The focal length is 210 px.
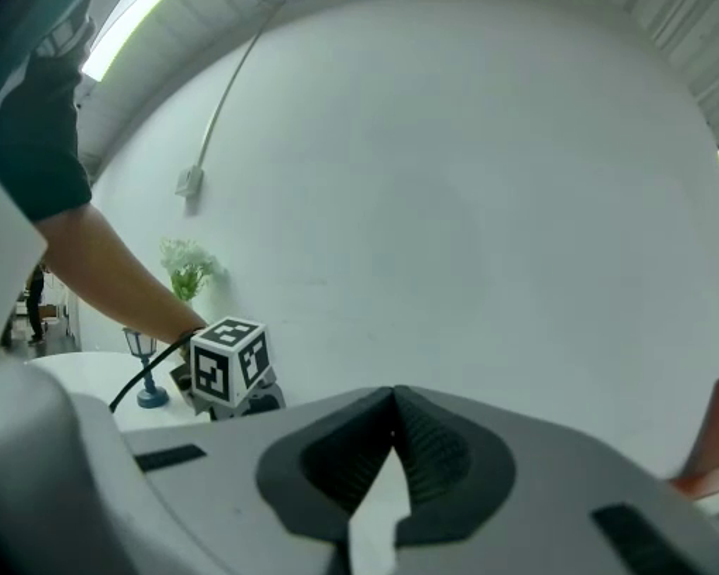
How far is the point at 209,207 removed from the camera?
57.5 centimetres

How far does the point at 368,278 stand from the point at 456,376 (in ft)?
0.813

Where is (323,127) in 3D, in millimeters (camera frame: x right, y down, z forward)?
(-101, -391, 456)

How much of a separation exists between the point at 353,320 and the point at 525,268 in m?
0.340

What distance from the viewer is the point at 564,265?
284 mm

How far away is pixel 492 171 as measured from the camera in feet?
1.088

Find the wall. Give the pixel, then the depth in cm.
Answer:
(509, 196), 32.1 cm

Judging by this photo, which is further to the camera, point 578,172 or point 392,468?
point 392,468

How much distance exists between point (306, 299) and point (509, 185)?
471 millimetres

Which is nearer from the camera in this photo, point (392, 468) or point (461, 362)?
point (461, 362)

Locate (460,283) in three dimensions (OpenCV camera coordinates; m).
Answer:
(0.179, -0.006, 0.352)

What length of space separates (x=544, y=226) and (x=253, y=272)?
638 mm

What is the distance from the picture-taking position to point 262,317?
0.488 metres

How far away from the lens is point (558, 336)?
28.6 cm

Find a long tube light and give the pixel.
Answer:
(144, 3)

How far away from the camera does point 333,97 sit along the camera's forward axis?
453 millimetres

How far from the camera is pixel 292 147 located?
18.97 inches

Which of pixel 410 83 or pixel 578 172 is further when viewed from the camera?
pixel 410 83

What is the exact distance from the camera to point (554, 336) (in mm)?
289
